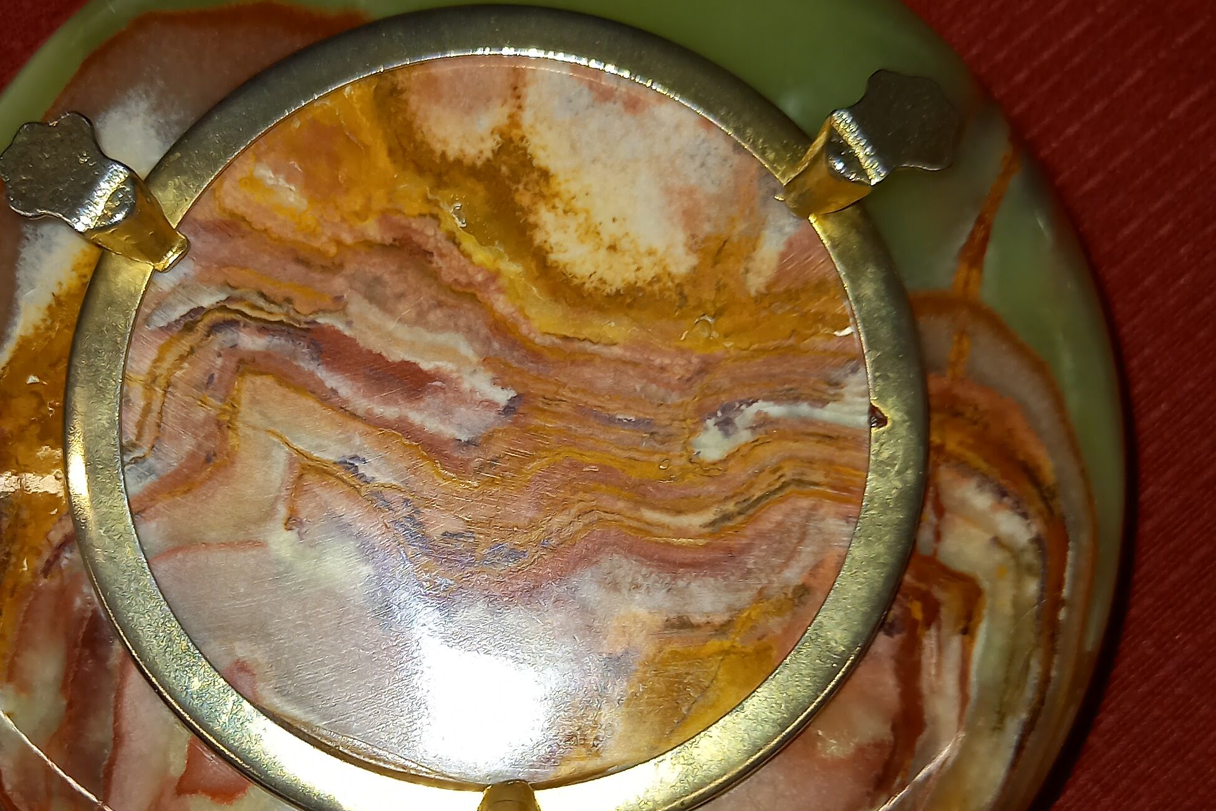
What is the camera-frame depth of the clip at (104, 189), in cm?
26.5
